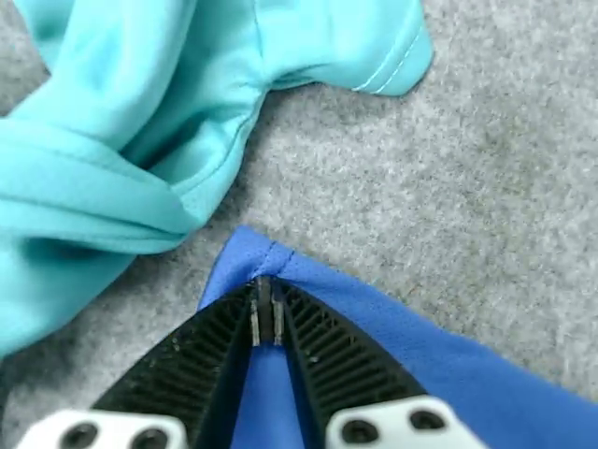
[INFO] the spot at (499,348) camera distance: 5 inches
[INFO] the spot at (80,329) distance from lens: 5 inches
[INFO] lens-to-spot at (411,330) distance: 5 inches
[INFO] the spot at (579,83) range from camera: 5 inches
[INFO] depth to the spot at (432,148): 5 inches
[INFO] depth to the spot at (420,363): 5 inches
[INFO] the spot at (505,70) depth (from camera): 5 inches
